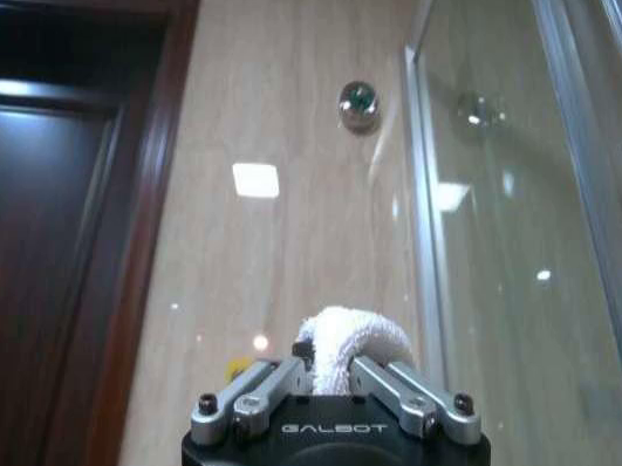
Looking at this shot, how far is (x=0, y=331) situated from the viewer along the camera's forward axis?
73.6 centimetres

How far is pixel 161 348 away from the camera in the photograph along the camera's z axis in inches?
26.36

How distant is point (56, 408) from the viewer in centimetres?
69.7

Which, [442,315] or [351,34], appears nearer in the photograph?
[442,315]

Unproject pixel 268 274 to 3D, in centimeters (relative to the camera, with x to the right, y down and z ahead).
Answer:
(-7.9, 5.8, 72.3)

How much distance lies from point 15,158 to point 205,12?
501 millimetres

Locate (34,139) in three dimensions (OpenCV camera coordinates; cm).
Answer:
(-62.8, -15.9, 85.1)

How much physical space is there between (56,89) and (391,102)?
77.6cm

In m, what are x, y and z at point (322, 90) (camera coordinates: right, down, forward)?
(0.028, -0.244, 0.870)

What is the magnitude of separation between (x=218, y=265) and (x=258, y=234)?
0.288 ft

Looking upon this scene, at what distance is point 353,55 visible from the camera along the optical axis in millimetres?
906

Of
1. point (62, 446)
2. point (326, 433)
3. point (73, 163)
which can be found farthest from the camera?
point (73, 163)

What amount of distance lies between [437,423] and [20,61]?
1129mm

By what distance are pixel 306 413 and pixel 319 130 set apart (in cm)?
73.1

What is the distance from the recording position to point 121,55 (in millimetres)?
908

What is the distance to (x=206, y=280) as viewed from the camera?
71.3cm

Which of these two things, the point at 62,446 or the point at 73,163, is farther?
the point at 73,163

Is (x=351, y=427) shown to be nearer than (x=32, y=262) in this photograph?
Yes

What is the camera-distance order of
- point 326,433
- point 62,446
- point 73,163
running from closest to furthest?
point 326,433 → point 62,446 → point 73,163

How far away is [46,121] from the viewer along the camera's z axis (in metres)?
0.860

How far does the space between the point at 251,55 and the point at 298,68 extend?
114mm

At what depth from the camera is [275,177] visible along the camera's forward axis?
79.3 cm

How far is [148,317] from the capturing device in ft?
2.247
